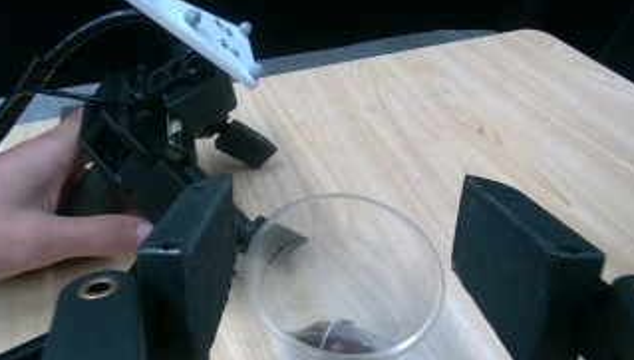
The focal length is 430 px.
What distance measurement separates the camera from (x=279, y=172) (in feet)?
1.06

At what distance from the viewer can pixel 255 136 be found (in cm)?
30.7

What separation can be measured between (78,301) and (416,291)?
12.9 centimetres

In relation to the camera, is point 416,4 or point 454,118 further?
point 416,4

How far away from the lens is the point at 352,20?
1.08 metres

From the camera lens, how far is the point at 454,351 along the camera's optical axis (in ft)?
0.76

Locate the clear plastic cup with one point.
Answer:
(340, 303)

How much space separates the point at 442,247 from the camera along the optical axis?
280 millimetres

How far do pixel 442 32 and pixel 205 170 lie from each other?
43.56 inches

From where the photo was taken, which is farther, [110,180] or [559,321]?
[110,180]

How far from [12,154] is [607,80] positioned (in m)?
0.51

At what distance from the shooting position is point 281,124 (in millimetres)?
366

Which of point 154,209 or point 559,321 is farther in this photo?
point 154,209

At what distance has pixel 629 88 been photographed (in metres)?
0.43

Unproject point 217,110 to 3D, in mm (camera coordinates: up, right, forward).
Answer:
(34, -49, 210)

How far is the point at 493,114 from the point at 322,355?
1.067 ft

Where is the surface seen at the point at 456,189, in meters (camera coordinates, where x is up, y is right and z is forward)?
(-0.007, 0.101, 0.319)

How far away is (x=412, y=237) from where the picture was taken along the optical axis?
6.50 inches
